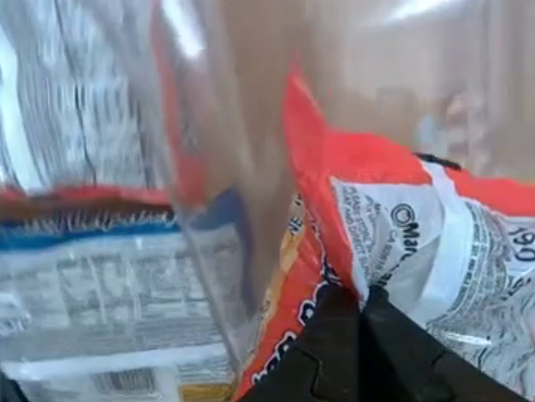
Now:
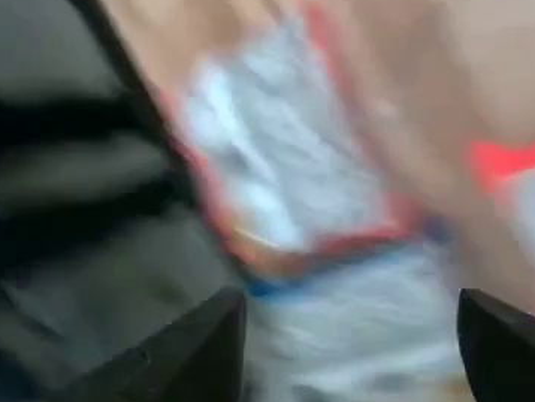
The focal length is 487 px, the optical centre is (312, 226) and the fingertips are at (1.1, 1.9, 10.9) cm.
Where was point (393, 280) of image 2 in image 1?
[154, 259]
